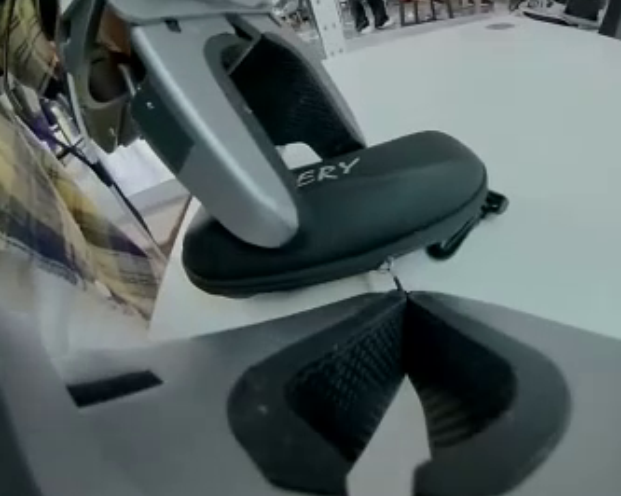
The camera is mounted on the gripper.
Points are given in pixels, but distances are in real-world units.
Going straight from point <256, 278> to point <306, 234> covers 2.9 cm.
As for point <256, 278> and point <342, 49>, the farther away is point <342, 49>.
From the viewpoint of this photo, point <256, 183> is 8.9 cm away.
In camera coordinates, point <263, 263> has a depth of 11.5 cm.
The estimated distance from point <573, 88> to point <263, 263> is 32.8 cm.
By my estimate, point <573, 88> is 17.1 cm from the camera.
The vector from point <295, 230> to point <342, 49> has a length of 64.4 cm.
